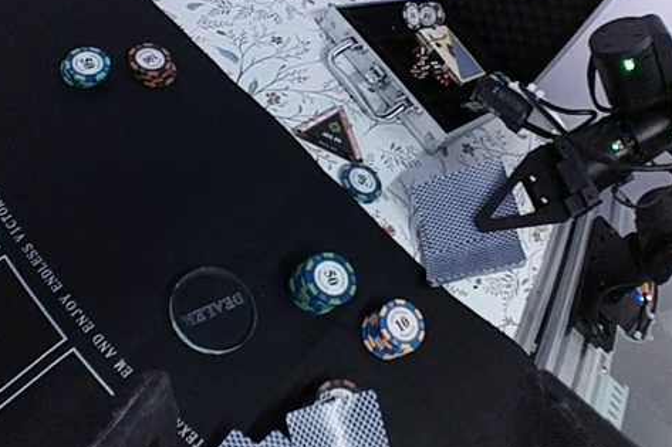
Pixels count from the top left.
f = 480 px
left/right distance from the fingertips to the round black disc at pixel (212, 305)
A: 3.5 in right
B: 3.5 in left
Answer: B
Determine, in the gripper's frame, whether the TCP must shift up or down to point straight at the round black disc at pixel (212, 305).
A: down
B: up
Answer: A
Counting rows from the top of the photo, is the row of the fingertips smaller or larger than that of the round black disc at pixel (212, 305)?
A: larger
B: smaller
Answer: A
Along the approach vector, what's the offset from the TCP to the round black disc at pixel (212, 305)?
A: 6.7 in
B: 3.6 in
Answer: A
